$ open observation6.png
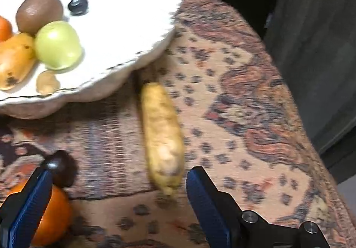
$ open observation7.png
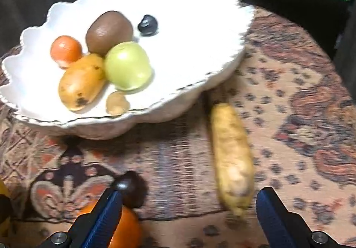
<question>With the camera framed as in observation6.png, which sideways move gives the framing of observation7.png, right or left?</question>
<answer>left</answer>
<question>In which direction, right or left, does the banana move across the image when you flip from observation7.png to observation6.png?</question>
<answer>left</answer>
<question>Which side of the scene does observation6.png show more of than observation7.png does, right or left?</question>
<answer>right</answer>
